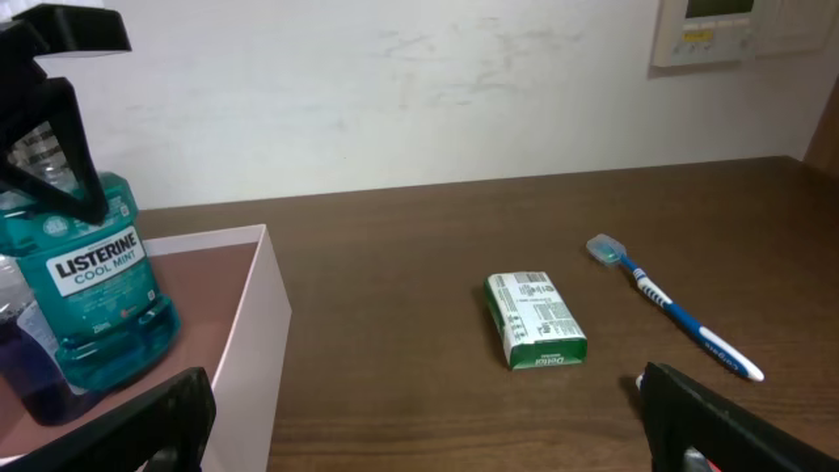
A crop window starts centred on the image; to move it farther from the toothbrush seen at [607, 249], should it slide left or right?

Left

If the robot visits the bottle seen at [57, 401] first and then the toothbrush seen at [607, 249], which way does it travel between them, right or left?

Right

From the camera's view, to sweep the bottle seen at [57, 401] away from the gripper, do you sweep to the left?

Yes

